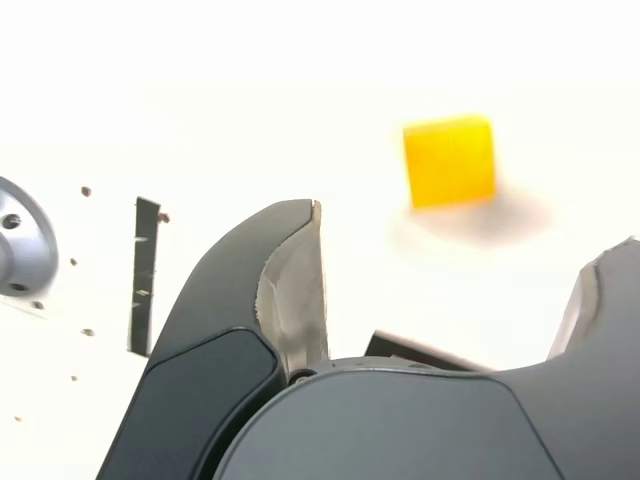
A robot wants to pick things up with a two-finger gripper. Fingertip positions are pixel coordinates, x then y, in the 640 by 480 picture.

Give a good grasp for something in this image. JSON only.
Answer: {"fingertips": [[384, 173], [512, 153]]}

